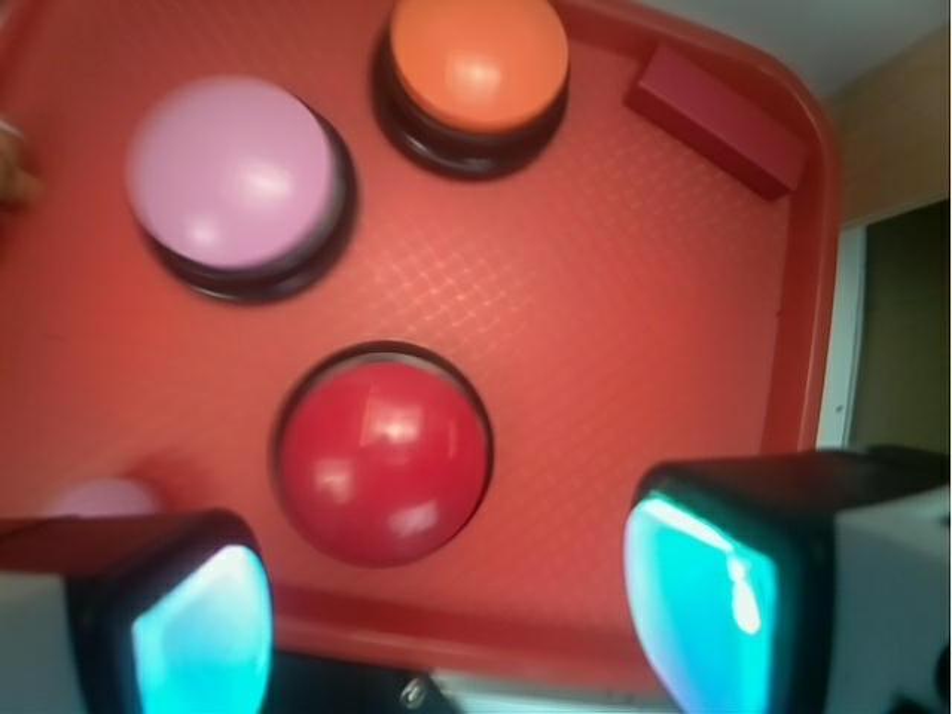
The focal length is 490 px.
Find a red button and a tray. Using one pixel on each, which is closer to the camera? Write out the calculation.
Red button: pixel (384, 438), depth: about 16.9 cm
Tray: pixel (629, 305), depth: about 22.4 cm
Compare the depths: 16.9 < 22.4
Closer: red button
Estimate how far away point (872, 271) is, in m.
0.244
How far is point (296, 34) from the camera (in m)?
0.212
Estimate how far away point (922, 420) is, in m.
0.207
